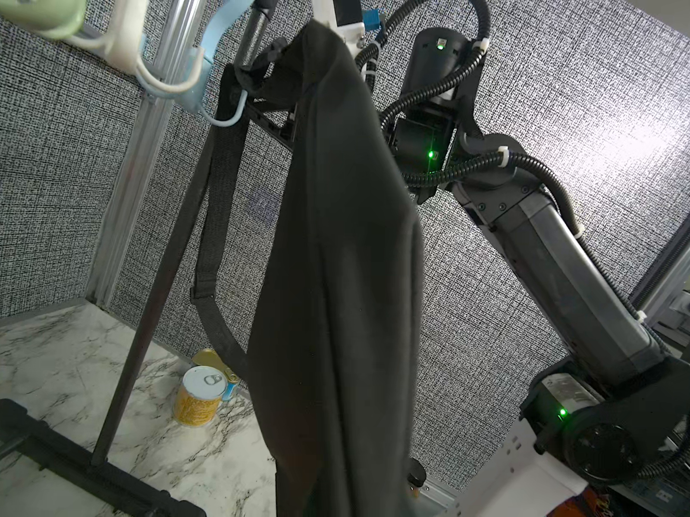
What would you say the width of the yellow can at [198, 395] is? about 67mm
Roughly how far is the strap at [230, 137] from the yellow can at [198, 395] in the actual scene? about 403mm
which is nearer, the yellow can at [198, 395] or the strap at [230, 137] the strap
